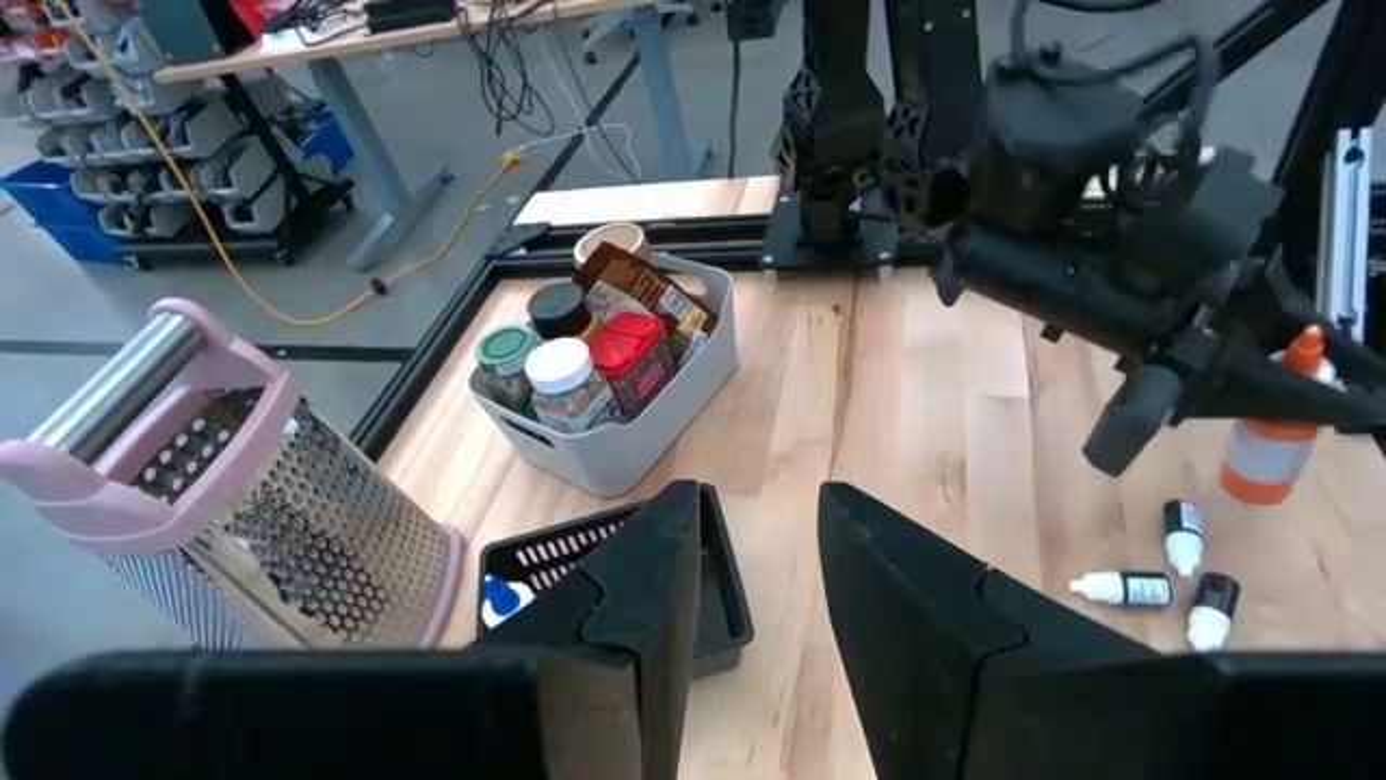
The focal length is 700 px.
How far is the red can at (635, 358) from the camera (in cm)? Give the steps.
True size: about 6.8 cm
Endpoints: (615, 316), (653, 396)
Size in pixels = sqrt((653 - 615)^2 + (396 - 316)^2) = 89 px
Distance = focal length * true size / size in pixels = 700 * 6.8 / 89 = 53.5 cm
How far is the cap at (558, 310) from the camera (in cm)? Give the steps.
True size: about 3.8 cm
Endpoints: (532, 317), (582, 304)
Size in pixels = sqrt((582 - 532)^2 + (317 - 304)^2) = 52 px
Distance = focal length * true size / size in pixels = 700 * 3.8 / 52 = 51.2 cm
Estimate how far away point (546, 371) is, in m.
0.470
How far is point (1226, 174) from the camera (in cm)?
32.1
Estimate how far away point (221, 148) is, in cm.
251.8
